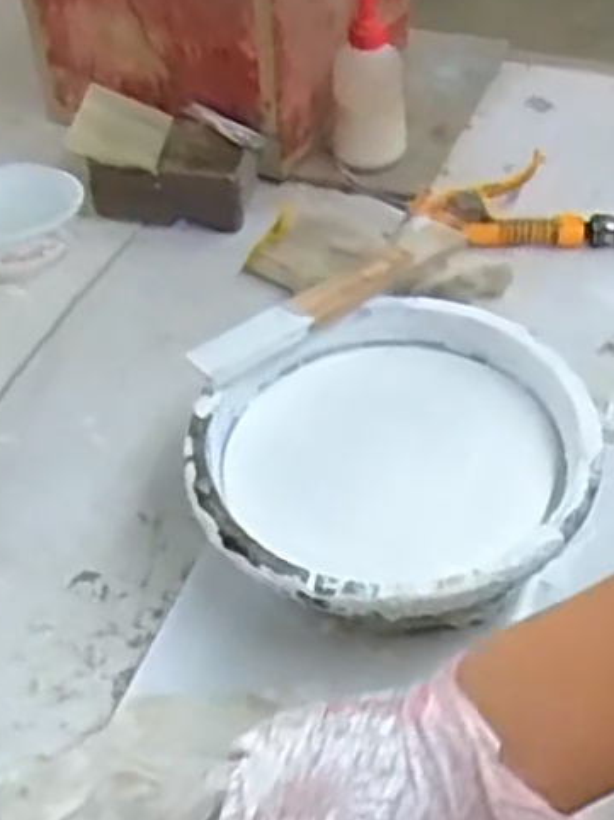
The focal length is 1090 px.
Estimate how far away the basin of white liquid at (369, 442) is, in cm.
62.2
